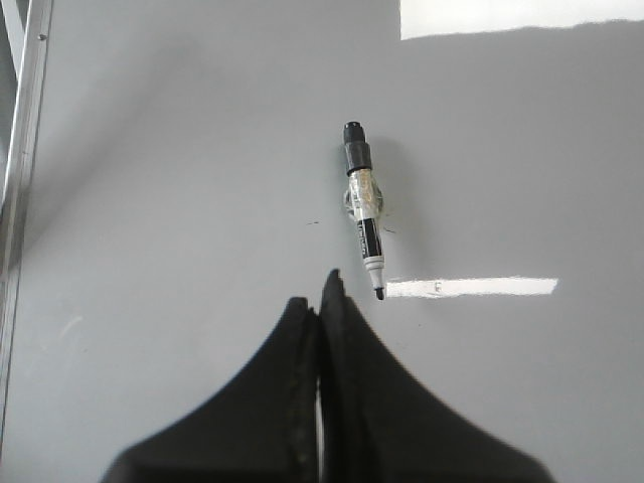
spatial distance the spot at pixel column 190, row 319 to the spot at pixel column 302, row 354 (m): 0.313
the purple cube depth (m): can't see any purple cube
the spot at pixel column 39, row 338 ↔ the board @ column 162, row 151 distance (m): 0.170
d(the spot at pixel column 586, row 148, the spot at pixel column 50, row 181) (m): 0.426
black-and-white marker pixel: column 363, row 209
